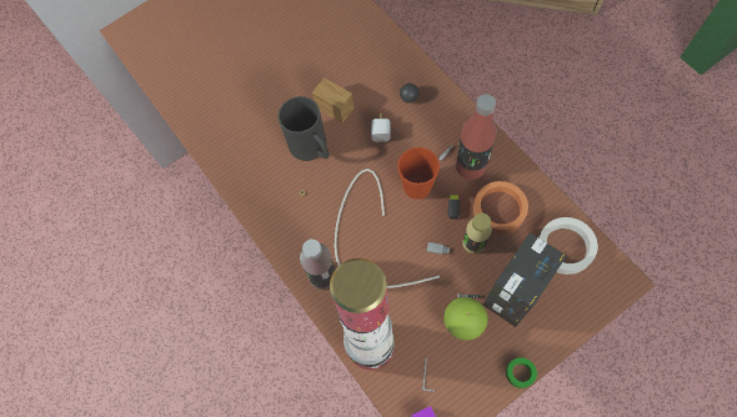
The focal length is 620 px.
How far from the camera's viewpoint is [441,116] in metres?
1.275

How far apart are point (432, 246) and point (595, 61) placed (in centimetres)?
117.8

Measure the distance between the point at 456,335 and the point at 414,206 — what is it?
269mm

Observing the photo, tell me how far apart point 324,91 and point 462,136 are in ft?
1.014

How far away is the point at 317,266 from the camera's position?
1032 millimetres

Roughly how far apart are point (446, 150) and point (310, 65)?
0.353m

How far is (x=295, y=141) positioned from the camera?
3.871 ft

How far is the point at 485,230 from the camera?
1066mm

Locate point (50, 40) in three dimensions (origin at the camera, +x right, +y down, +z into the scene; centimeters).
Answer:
(-112.3, -59.3, 217.0)

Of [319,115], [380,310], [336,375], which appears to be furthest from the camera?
[336,375]

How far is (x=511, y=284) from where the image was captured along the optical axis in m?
0.979

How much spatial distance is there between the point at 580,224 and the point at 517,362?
0.282 m

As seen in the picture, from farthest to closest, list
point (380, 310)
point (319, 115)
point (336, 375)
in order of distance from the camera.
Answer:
point (336, 375)
point (319, 115)
point (380, 310)

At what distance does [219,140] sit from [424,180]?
431mm

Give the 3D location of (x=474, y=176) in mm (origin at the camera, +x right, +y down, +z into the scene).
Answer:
(203, -61, 1207)

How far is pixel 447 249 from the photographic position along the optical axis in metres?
1.161

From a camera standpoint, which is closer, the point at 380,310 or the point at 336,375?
the point at 380,310

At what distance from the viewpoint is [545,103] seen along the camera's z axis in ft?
6.480

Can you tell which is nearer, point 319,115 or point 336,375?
point 319,115

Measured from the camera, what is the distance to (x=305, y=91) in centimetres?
131.4

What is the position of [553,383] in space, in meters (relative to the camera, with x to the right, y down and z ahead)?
(0.491, 0.466, 1.653)

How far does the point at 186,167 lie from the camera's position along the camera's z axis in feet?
6.403
